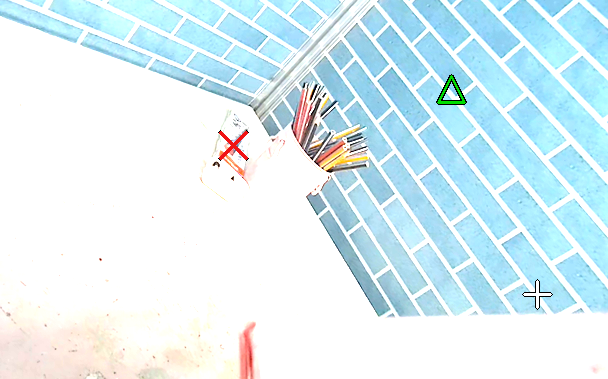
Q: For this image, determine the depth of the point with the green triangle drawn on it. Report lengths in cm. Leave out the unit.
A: 79.0
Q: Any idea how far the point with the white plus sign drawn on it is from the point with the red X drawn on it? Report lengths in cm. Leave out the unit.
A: 52.2
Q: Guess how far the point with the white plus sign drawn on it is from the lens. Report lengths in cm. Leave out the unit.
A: 71.4
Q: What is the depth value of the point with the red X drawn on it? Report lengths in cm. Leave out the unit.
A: 68.8
